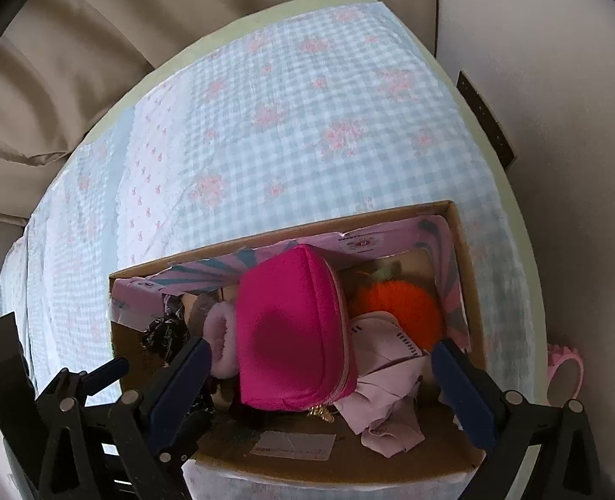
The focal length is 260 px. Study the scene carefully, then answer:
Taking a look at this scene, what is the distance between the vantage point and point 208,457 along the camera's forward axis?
0.15 meters

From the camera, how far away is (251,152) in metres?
0.29

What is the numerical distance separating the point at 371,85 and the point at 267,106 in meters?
0.14

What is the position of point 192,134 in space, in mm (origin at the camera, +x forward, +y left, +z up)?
(342, 175, 176)

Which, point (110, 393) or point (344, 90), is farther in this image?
point (110, 393)

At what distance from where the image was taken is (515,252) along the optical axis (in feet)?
0.59

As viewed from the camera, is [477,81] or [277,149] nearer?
[277,149]

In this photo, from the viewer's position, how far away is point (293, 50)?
1.040ft

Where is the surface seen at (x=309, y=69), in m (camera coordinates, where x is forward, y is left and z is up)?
(0.298, 0.000, 0.248)

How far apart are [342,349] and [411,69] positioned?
0.33m

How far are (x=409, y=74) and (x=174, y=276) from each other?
0.34 meters

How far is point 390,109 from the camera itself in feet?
0.82

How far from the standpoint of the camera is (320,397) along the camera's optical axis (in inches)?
4.47

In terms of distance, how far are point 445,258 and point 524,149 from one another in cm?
37.9

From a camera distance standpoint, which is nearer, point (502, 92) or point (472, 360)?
point (472, 360)

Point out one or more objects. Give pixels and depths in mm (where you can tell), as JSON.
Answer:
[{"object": "magenta zip pouch", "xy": [293, 330], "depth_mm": 132}, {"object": "pink fluffy ring", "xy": [221, 343]}, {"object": "open cardboard box", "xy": [460, 242], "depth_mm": 123}, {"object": "pale pink cloth", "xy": [387, 402], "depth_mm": 148}, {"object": "orange fuzzy ball", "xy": [396, 313], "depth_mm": 172}, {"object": "beige curtain", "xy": [64, 83]}]

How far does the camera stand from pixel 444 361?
0.285 ft

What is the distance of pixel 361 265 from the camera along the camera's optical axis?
0.732 ft
